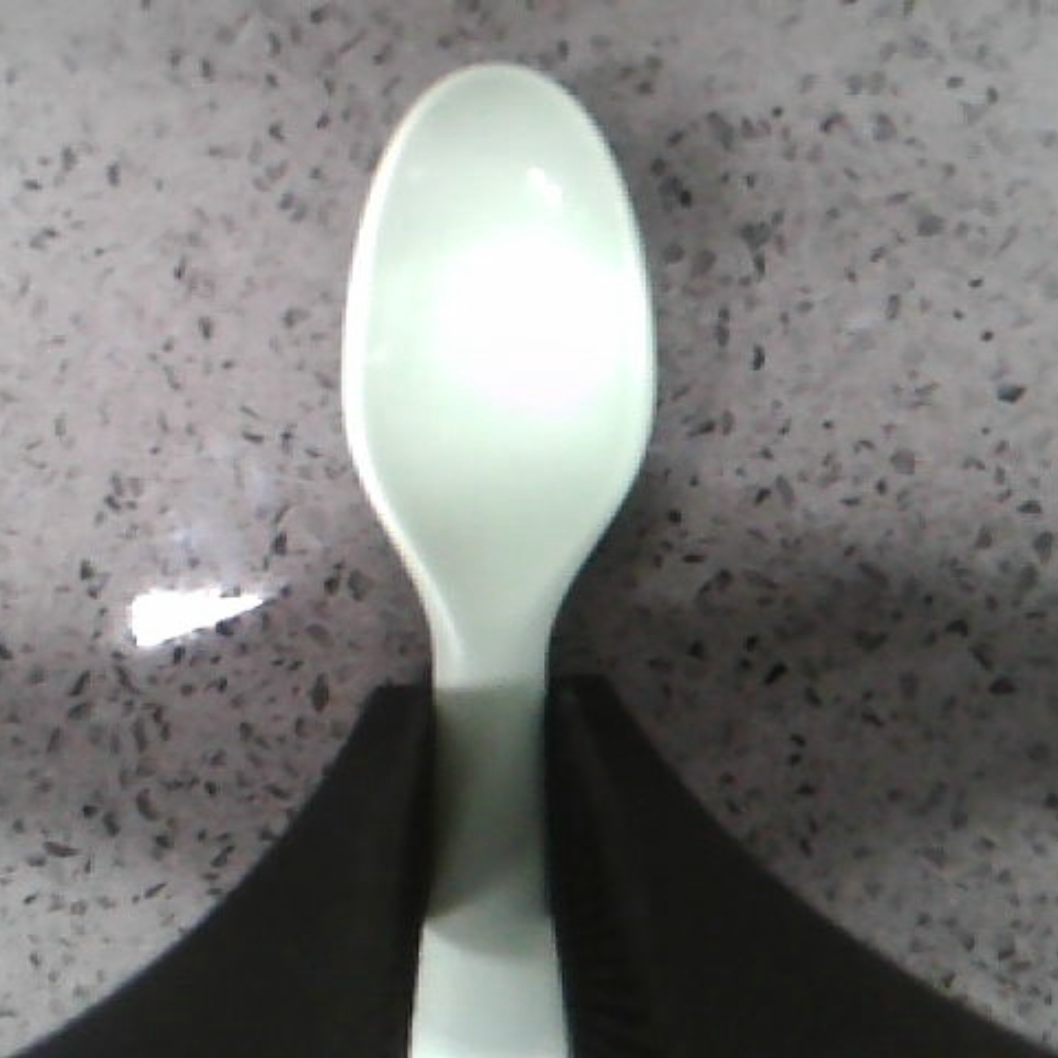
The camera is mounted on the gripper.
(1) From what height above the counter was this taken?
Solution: 5.2 in
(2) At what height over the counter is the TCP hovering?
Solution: 0.6 in
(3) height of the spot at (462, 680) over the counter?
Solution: 0.8 in
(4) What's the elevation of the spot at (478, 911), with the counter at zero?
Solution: 1.0 in
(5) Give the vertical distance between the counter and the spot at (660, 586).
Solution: 0.0 in
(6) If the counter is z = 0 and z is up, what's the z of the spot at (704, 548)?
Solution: 0.0 in
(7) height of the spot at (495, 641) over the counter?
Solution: 0.7 in
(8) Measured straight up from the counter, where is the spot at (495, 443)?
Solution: 0.9 in
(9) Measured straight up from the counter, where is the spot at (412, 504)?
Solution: 0.7 in
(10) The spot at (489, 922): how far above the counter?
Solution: 1.1 in
